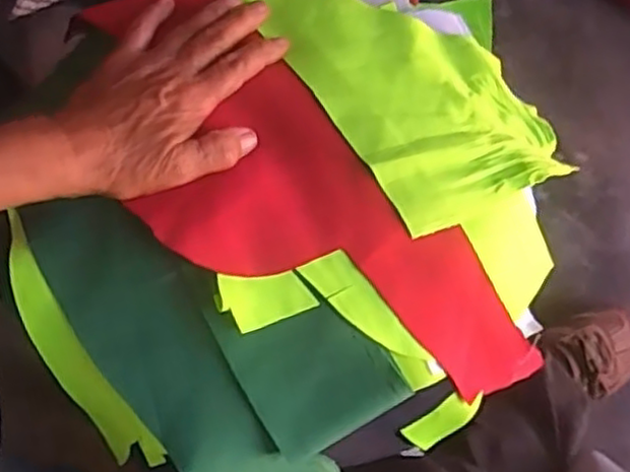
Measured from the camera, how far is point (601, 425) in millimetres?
857

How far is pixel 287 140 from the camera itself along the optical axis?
432 millimetres

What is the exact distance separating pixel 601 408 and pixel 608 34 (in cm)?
50.1

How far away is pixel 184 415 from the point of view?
1.348 feet

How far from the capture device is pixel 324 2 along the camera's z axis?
46.3cm

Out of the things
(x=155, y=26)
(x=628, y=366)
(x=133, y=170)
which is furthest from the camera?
(x=628, y=366)

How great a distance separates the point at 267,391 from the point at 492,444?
0.261 metres

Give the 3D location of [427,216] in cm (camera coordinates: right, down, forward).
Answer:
(6.6, -1.2, 42.6)

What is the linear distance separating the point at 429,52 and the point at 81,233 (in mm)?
249

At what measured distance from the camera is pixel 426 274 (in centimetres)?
42.2

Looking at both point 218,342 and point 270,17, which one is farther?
point 270,17

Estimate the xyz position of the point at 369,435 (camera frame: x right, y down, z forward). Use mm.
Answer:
(31, 118, 434)

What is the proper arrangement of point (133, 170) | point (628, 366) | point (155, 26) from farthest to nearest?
point (628, 366)
point (155, 26)
point (133, 170)

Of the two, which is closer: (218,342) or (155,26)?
(218,342)

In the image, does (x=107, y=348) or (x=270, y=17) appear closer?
(x=107, y=348)

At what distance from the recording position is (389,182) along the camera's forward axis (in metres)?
0.426

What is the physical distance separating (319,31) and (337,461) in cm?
27.3

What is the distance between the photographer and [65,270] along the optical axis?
408 millimetres

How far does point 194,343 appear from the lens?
403 millimetres

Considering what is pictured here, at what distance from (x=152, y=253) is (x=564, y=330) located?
0.557 m

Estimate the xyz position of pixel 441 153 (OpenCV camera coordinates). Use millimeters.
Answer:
(76, -51, 436)

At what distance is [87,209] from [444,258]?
21.3 centimetres

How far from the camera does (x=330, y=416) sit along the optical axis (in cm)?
40.2
